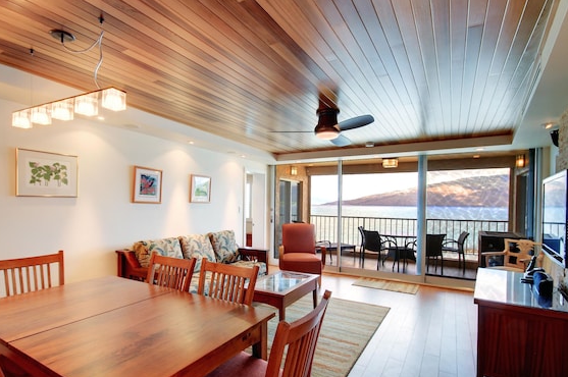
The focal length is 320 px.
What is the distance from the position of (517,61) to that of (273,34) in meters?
1.77

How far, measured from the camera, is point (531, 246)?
4.31 meters

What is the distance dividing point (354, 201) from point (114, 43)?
17.8 feet

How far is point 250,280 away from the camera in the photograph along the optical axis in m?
2.09

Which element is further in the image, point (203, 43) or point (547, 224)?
point (547, 224)

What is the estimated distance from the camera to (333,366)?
2.74 m

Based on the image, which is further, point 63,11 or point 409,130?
point 409,130

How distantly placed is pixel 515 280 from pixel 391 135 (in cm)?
249

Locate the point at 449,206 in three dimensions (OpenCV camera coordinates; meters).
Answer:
(2.90, 0.32, 5.80)

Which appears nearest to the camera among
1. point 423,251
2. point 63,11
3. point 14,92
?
point 63,11

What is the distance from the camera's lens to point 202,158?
17.0 feet

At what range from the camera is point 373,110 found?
11.7 feet

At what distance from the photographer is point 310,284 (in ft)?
12.3

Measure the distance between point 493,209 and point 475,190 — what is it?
408 millimetres

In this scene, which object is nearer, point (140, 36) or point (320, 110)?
point (140, 36)

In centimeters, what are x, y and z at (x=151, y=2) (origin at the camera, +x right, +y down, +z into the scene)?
(-69, -96, 166)

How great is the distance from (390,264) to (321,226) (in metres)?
1.59

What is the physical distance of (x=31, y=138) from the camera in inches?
118

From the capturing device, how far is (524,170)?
5.12m

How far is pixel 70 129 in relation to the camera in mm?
3347

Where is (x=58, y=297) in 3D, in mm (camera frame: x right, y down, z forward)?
(-1478, 712, 2008)

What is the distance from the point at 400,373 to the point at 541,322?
109 centimetres

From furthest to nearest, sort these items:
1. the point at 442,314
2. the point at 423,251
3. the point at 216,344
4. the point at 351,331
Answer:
the point at 423,251, the point at 442,314, the point at 351,331, the point at 216,344
